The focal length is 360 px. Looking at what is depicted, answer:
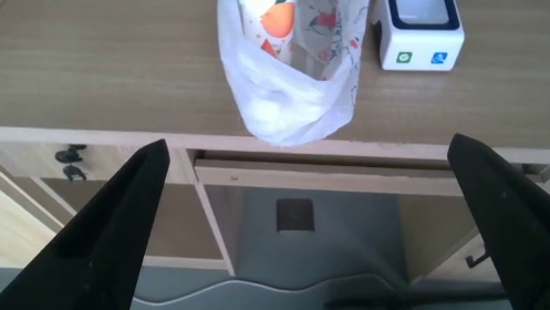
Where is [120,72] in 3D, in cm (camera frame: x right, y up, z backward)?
(-20.0, 10.5, -47.8)

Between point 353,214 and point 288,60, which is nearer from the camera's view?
point 288,60

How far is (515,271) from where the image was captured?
0.309 feet

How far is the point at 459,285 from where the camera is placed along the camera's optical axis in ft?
3.279

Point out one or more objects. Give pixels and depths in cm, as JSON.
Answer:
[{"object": "bag", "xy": [290, 70], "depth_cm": 32.4}]

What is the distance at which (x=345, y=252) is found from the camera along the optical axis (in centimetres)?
105.0

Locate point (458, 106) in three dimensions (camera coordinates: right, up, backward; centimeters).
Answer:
(21.9, 5.7, -44.9)

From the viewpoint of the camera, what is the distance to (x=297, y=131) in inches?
14.72

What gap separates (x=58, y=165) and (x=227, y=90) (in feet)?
0.870

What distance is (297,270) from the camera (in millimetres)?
1021

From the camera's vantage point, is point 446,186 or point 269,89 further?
point 446,186

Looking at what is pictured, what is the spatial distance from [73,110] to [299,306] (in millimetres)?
756

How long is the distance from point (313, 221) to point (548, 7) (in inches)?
29.37

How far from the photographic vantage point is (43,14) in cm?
54.8

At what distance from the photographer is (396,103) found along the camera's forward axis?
0.451 m

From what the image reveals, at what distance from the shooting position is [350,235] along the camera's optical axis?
1082 millimetres

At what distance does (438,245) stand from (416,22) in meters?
0.552

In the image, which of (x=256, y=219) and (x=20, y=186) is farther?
(x=256, y=219)
